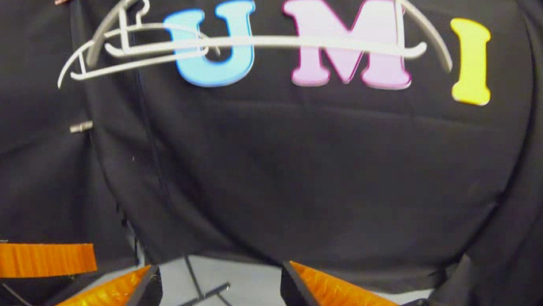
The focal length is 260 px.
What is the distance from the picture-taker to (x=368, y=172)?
70.4 centimetres

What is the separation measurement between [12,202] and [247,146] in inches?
37.14

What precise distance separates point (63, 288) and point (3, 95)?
1.175 metres

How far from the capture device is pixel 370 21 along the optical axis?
0.542 meters

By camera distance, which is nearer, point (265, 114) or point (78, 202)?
point (265, 114)

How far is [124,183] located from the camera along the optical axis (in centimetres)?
93.5

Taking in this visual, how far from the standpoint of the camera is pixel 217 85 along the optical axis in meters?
0.711

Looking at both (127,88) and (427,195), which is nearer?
(427,195)

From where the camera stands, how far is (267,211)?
850 mm

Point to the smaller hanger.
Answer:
(118, 51)

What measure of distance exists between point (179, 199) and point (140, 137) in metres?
0.326

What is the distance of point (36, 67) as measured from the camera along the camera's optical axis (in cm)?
62.4

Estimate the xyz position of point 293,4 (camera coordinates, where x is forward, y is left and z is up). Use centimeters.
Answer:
(57.1, -8.2, 44.3)

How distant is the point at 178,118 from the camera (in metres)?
0.794

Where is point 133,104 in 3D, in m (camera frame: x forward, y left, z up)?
(0.838, 0.509, 0.213)

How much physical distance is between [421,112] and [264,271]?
885 millimetres

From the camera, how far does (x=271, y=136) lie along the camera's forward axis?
73.7cm
